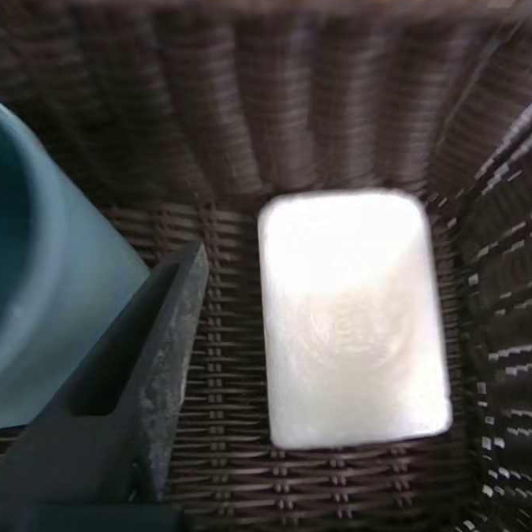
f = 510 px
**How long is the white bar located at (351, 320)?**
8.7 cm

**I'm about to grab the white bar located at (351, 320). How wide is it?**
6.1 cm

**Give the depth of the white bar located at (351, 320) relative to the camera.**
17.2 cm

